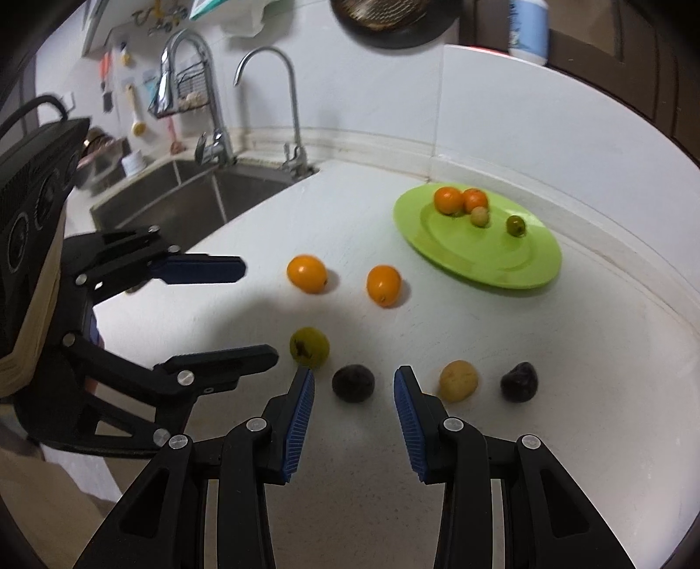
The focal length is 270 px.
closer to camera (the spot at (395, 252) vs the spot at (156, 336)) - The spot at (156, 336)
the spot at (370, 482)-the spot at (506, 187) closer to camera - The spot at (370, 482)
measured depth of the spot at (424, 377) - 18.7 centimetres
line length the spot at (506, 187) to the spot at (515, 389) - 32.8 centimetres
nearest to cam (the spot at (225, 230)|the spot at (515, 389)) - The spot at (515, 389)
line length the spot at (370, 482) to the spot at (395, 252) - 22.0 centimetres
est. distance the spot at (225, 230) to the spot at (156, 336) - 17.3 centimetres
